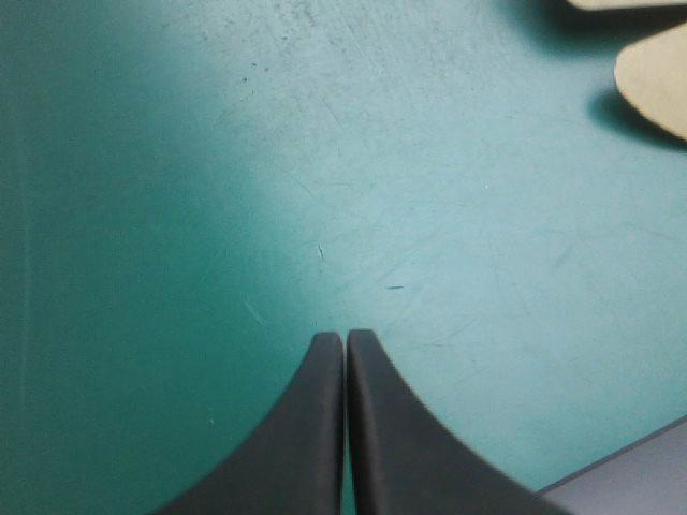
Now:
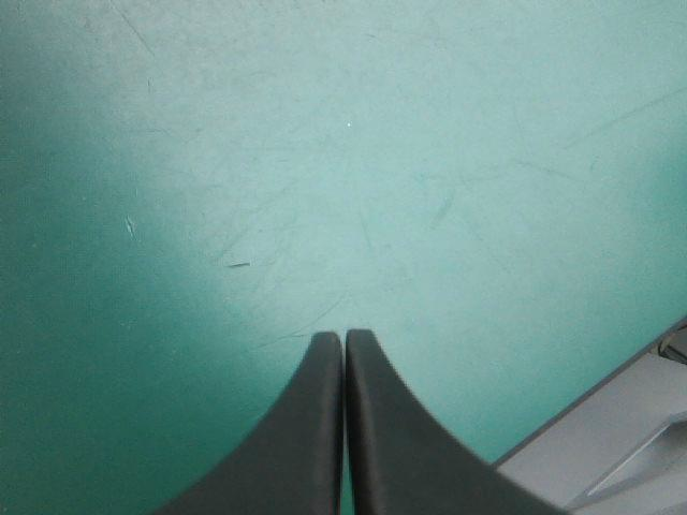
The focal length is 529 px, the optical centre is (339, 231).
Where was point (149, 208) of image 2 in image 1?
[334, 240]
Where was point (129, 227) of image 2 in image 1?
[320, 253]
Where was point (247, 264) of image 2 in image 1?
[401, 287]
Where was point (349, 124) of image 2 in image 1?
[487, 186]
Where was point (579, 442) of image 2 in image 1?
[667, 461]
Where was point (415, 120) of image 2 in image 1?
[542, 185]
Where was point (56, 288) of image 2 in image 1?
[270, 291]
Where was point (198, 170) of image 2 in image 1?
[370, 214]
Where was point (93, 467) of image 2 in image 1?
hidden
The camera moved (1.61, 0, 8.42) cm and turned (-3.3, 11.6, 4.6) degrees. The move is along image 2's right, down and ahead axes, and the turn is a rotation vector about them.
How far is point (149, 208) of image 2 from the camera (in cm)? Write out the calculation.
Match in image 1: (334, 240)
Lens distortion: small
With the camera's turn undone = (334, 240) rotated by (3.3, -11.6, -4.6) degrees = (225, 214)
Parallax in x = 225 - 149 = 76 px
Pixels from centre = 225 - 339 = -114 px
Depth = (focal length · move right - pixels from centre · move ahead) / parallax = (529 · 1.61 - (-114) · 8.42) / 76 = (851.69 - (-959.88)) / 76 = 1811.57 / 76 = 23.8 cm
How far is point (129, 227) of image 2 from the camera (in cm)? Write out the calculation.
Match in image 1: (320, 253)
Lens distortion: small
With the camera's turn undone = (320, 253) rotated by (3.3, -11.6, -4.6) degrees = (211, 229)
Parallax in x = 211 - 129 = 82 px
Pixels from centre = 211 - 339 = -128 px
Depth = (focal length · move right - pixels from centre · move ahead) / parallax = (529 · 1.61 - (-128) · 8.42) / 82 = (851.69 - (-1077.76)) / 82 = 1929.45 / 82 = 23.5 cm
